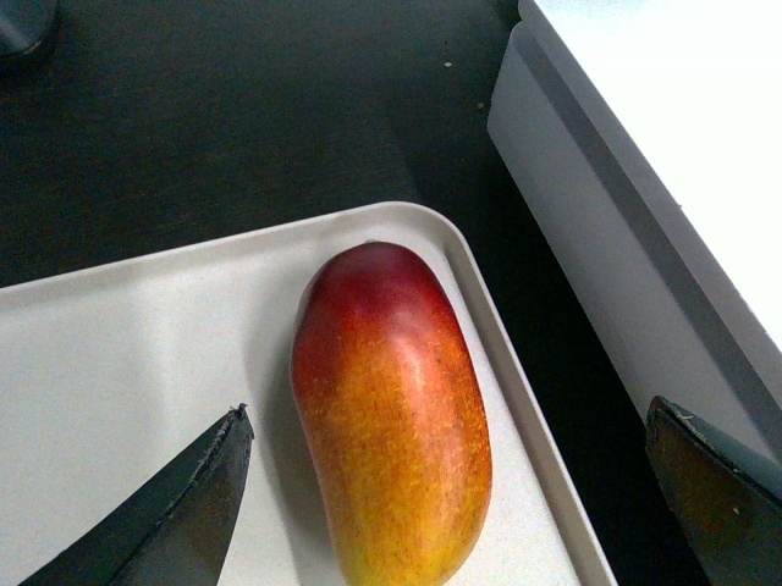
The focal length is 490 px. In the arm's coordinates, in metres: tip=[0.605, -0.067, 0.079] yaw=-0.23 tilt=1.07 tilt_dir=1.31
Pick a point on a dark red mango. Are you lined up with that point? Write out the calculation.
Dark red mango: pixel (391, 415)
Going straight down, the gripper lands at: (431, 459)
Gap right in the image ≈ -0.011 m
Gap up in the image ≈ 0.012 m
Image right, in the arm's axes = (cos(yaw), sin(yaw)) = (cos(-0.23), sin(-0.23)) = (0.974, -0.228)
Image up, in the arm's axes = (-sin(yaw), cos(yaw)) = (0.228, 0.974)
Move = gap right × image right + gap up × image up = -0.011 × (0.974, -0.228) + 0.012 × (0.228, 0.974) = (-0.008, 0.014) m
Goal = tip + move = (0.605, -0.067) + (-0.008, 0.014) = (0.597, -0.053) m
Distance to move = √((-0.008)² + 0.014²) = 0.016 m
Lined up (within 0.02 m)? 0.016 < 0.02, so yes
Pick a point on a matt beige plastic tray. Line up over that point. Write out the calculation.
Matt beige plastic tray: pixel (111, 366)
Going straight down, the gripper lands at: (431, 459)
Gap right in the image ≈ -0.125 m
Gap up in the image ≈ 0.051 m
Image right, in the arm's axes = (cos(yaw), sin(yaw)) = (cos(-0.23), sin(-0.23)) = (0.974, -0.228)
Image up, in the arm's axes = (-sin(yaw), cos(yaw)) = (0.228, 0.974)
Move = gap right × image right + gap up × image up = -0.125 × (0.974, -0.228) + 0.051 × (0.228, 0.974) = (-0.110, 0.078) m
Goal = tip + move = (0.605, -0.067) + (-0.110, 0.078) = (0.495, 0.011) m
Distance to move = √((-0.110)² + 0.078²) = 0.135 m
Lined up to begin with (within 0.02 m)? 0.135 ≥ 0.02, so no
